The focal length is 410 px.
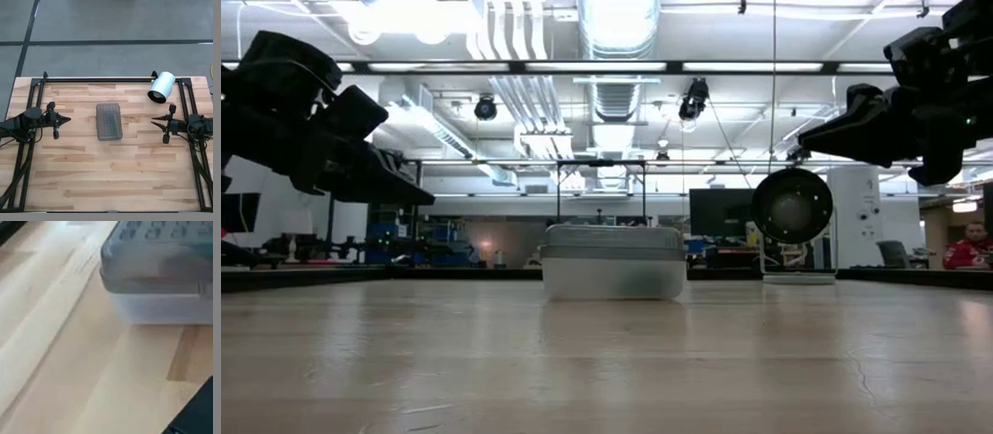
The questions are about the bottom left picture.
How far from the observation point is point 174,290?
24.0 centimetres

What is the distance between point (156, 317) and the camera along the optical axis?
255mm

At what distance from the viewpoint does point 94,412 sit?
0.735 feet

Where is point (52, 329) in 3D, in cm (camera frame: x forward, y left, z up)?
(27.8, 3.4, -0.1)

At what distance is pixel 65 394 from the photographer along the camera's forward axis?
23.8 centimetres

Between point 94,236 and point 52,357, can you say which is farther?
point 94,236

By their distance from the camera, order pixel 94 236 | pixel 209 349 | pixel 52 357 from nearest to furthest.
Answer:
pixel 209 349
pixel 52 357
pixel 94 236

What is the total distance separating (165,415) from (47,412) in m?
0.067

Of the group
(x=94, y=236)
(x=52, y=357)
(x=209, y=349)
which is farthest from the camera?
(x=94, y=236)

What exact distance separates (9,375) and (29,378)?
1.4 cm

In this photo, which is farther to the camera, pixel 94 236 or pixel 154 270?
pixel 94 236

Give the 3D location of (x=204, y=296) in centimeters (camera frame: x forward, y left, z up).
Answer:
(23.6, -5.9, 1.8)

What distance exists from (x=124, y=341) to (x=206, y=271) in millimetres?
66

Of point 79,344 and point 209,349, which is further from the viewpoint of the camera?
point 79,344

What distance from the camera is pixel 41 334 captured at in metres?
0.278

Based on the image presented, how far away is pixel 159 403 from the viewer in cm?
21.5

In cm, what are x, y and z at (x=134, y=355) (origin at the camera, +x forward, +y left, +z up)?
(24.2, -1.8, -1.7)

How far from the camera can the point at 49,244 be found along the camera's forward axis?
365 mm

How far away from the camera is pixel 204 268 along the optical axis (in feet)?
0.741

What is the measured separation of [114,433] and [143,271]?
94 millimetres

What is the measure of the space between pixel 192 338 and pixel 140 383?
0.042 metres

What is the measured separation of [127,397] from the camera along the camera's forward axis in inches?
8.84

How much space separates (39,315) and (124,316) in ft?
0.209
